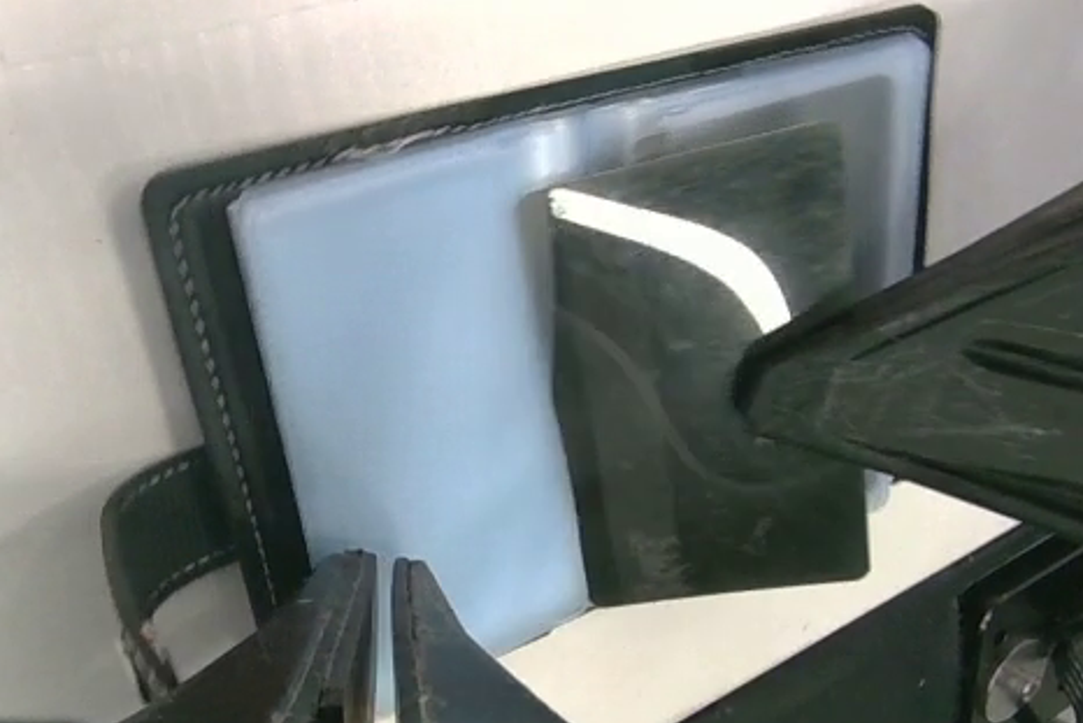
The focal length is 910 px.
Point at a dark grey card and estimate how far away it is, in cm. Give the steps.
Pixel: (691, 507)
Edge pixels: (691, 153), (720, 592)
Apparent span = sqrt((720 - 691)^2 + (592 - 153)^2) = 440 px
Real span: about 8.5 cm
Distance = focal length * real span / apparent span = 910 * 8.5 / 440 = 17.6 cm
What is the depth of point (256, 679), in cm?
9.0
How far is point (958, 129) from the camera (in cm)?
19.5
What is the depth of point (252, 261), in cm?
12.9
